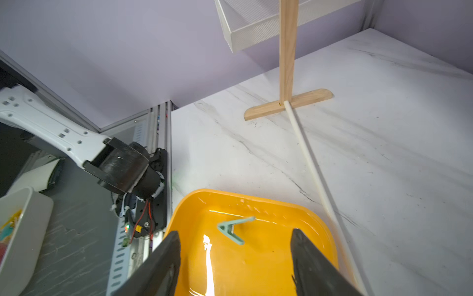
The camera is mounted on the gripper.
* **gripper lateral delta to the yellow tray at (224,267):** Left: 17mm.
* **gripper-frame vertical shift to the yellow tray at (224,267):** Down: 209mm.
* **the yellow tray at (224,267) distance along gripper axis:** 100mm.
